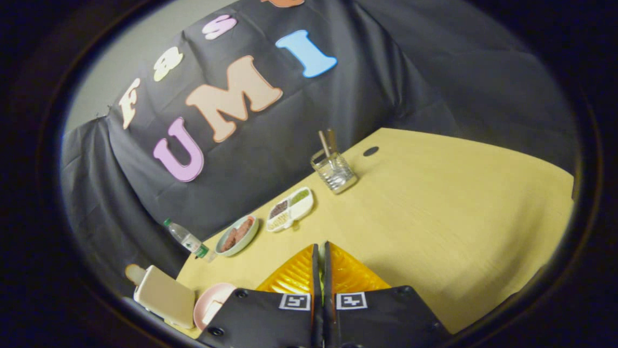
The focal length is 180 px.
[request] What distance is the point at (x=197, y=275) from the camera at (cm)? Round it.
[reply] 45cm
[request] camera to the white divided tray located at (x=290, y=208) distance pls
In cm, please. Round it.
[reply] 51cm
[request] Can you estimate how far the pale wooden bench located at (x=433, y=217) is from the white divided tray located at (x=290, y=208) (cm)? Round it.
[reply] 38cm
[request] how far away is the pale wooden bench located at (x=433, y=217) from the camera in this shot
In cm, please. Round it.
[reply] 22cm
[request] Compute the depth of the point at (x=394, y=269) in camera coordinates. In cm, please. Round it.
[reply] 18cm
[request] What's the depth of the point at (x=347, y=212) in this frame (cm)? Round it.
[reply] 37cm
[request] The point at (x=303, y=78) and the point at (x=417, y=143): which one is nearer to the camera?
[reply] the point at (x=417, y=143)
